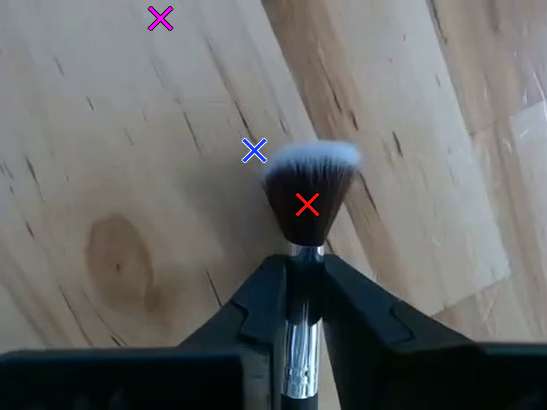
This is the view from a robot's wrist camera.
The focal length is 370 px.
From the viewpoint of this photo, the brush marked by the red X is 0.084 m away.
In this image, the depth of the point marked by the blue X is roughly 0.082 m.
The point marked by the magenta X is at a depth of 0.074 m.
